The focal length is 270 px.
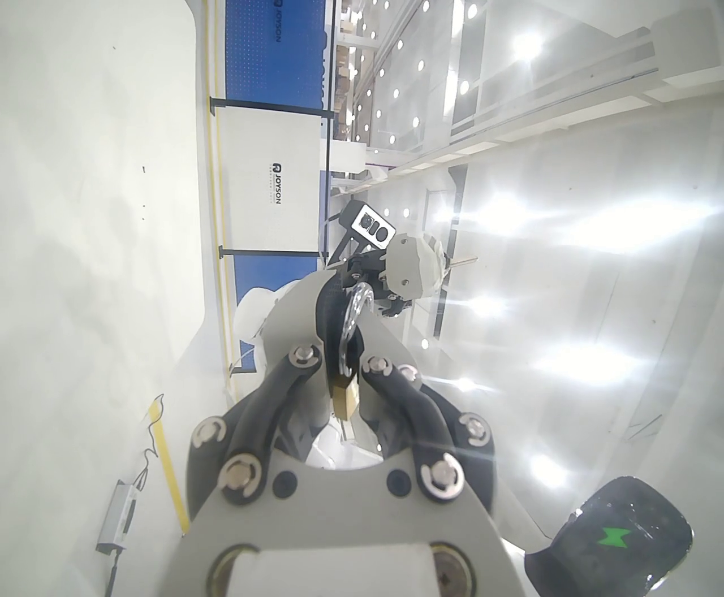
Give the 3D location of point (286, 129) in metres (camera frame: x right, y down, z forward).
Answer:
(-0.659, -1.695, 2.681)

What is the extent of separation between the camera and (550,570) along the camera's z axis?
0.436m

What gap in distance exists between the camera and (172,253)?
1.463 ft

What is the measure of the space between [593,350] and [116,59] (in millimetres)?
4285

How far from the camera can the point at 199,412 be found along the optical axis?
234.1 centimetres

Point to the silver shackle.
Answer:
(355,307)

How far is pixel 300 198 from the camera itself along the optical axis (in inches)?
115.09

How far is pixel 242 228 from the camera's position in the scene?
2920 millimetres

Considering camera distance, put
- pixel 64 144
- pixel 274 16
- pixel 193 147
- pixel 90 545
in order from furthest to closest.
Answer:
pixel 274 16
pixel 90 545
pixel 193 147
pixel 64 144

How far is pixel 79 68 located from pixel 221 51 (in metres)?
3.166

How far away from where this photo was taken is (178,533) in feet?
5.914

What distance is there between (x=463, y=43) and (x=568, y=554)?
7.256 m

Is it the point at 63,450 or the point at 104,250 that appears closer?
the point at 63,450

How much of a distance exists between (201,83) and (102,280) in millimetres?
2994

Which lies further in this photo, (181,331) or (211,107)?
(211,107)

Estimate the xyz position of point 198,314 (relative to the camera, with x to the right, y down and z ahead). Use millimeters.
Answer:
(-346, 38, 602)

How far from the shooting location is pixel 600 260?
9.927 feet

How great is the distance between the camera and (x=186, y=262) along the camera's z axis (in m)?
0.513
